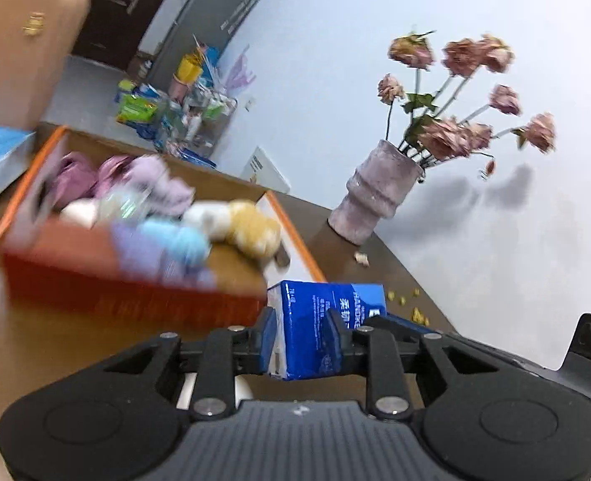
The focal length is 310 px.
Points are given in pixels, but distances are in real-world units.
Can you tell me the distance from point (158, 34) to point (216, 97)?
2.899 metres

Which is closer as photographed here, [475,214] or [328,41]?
[475,214]

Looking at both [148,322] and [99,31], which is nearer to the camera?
[148,322]

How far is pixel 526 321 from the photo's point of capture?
0.552 meters

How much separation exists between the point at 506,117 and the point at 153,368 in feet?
2.975

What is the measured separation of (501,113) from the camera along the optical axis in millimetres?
659

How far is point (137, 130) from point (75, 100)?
2.427ft

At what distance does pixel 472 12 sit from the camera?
72.5 centimetres

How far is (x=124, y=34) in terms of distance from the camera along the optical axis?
10.159 feet

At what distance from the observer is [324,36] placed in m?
1.349

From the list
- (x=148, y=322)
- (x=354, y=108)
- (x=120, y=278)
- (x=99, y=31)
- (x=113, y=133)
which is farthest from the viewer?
(x=99, y=31)

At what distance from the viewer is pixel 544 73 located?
0.550m

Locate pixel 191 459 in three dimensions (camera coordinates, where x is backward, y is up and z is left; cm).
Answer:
(-4.3, -3.9, 1.9)

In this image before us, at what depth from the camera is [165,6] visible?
310.1 centimetres

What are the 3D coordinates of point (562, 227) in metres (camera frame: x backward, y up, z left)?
(-0.514, 0.028, -0.607)

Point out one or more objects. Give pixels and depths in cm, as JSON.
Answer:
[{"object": "white wall", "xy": [512, 232], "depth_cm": 61.7}]

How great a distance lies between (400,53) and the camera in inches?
14.78

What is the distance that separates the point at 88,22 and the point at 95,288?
15.346 ft
